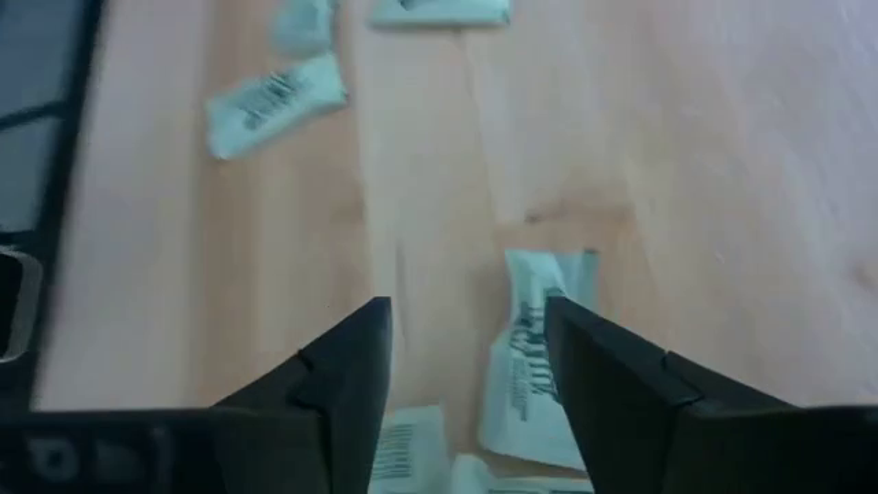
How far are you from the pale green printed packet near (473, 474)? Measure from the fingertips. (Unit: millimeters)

48mm

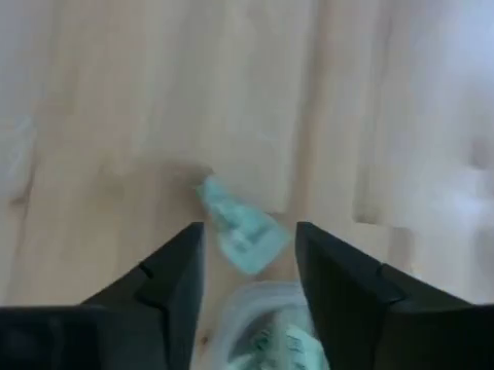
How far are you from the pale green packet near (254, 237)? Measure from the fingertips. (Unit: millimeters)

74mm

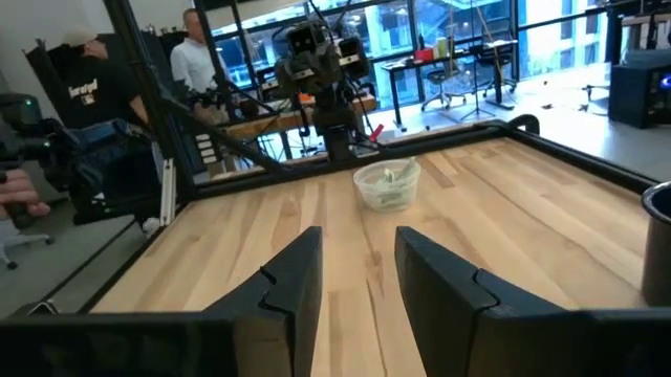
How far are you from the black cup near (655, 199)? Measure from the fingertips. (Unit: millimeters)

296mm

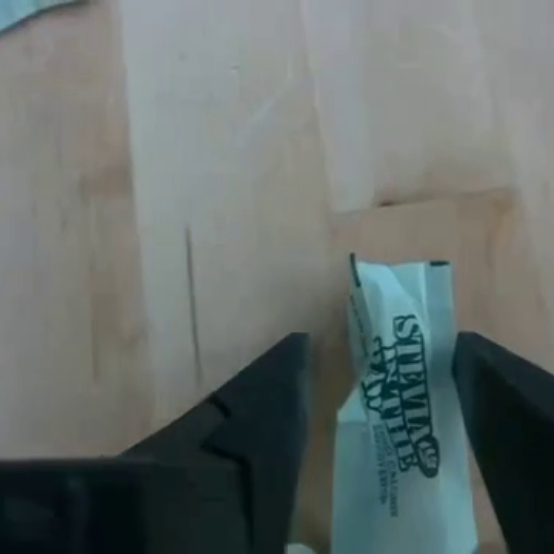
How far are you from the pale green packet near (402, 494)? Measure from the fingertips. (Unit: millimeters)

28mm

